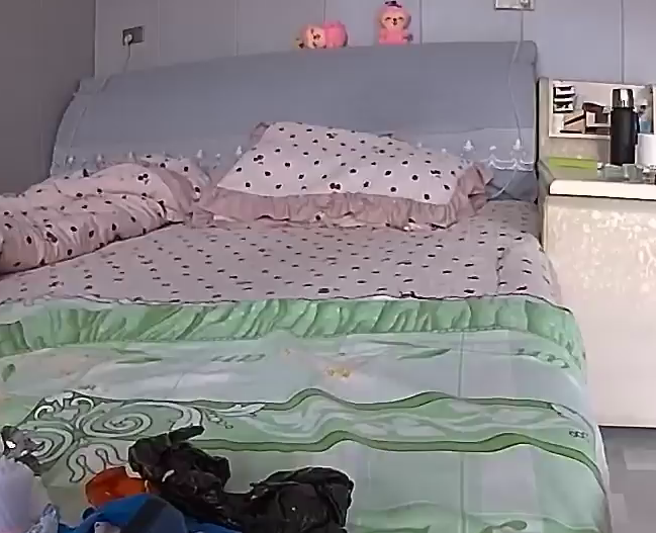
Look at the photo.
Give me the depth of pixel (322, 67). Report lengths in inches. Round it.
The depth is 91 inches.
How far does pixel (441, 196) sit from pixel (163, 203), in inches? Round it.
Around 34 inches, point to point.
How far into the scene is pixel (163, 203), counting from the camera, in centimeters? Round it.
That's 192 centimeters.
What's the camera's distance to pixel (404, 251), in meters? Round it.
Somewhere near 1.38 meters.
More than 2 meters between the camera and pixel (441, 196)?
No
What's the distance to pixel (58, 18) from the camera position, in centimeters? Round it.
Estimated at 252 centimeters.
